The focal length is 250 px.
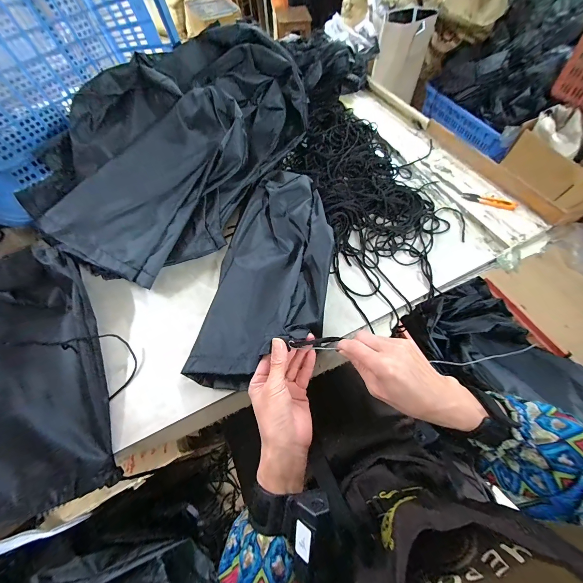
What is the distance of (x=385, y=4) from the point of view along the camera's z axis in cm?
129.5

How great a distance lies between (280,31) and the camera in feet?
5.559

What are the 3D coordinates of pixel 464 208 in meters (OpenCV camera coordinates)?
(0.365, -0.176, 0.524)

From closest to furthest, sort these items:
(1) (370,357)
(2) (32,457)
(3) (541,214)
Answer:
(1) (370,357), (2) (32,457), (3) (541,214)

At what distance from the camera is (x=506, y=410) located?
0.273 m

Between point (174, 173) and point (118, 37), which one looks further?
point (118, 37)

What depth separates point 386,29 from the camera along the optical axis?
1213mm

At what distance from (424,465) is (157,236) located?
607 millimetres

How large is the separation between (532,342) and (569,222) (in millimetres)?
925

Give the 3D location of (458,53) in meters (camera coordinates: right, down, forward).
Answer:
(0.900, -1.284, 1.339)

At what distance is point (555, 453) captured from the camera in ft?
0.834

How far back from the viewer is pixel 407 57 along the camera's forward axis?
4.159ft

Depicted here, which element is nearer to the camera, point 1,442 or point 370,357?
point 370,357

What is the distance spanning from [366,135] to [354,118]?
90 millimetres

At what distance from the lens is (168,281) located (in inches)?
19.08

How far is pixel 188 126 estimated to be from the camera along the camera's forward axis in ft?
1.700

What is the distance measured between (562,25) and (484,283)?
121.6 centimetres

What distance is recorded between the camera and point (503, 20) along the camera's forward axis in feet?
4.043

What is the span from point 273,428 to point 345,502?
233 mm

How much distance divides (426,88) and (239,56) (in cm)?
138.5

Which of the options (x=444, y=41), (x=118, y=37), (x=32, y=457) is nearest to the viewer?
(x=32, y=457)

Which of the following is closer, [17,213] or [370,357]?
[370,357]

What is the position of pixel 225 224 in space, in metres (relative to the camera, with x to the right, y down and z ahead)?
(-0.143, -0.145, 0.537)
